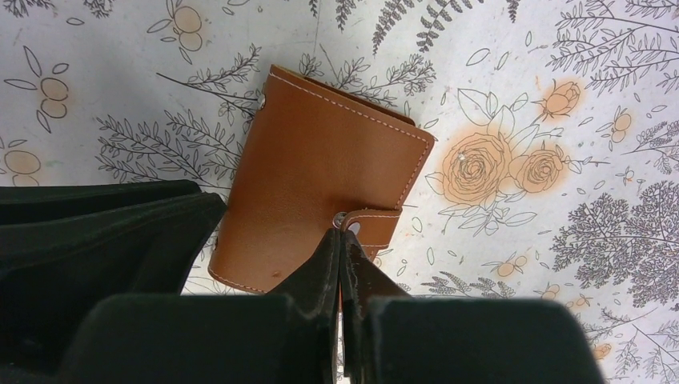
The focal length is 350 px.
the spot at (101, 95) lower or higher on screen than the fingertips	higher
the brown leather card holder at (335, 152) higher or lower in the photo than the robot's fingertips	higher
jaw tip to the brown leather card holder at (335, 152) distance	37 millimeters
